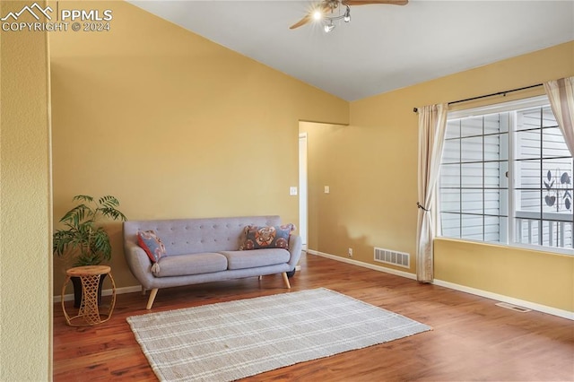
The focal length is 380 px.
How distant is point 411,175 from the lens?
522 cm

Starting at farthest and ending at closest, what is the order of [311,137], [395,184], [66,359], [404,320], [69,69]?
[311,137]
[395,184]
[69,69]
[404,320]
[66,359]

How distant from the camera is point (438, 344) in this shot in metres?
3.01

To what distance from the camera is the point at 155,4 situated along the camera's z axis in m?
4.50

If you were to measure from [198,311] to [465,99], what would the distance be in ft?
12.6

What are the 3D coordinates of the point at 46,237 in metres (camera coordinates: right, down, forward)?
(-0.93, 0.18, 1.47)

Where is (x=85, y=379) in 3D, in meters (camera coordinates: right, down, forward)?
(-1.29, 1.21, 2.45)

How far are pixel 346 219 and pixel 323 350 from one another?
3.63 metres

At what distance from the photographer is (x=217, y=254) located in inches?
172

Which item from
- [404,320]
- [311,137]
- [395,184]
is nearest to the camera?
[404,320]

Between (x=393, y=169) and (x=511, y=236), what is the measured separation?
1794 millimetres

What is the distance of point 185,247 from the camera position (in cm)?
463

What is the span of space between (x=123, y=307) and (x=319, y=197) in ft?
13.0

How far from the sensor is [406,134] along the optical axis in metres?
5.29

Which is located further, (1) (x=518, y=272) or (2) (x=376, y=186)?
(2) (x=376, y=186)

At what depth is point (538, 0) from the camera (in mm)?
3186

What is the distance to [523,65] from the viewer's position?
13.0 feet

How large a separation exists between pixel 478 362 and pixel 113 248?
389 cm

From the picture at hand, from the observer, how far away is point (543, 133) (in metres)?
3.96

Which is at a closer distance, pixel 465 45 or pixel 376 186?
pixel 465 45

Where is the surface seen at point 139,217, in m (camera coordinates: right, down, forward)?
(-1.80, 0.32, 4.65)

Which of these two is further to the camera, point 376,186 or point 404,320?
point 376,186

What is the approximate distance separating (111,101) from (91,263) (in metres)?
1.88
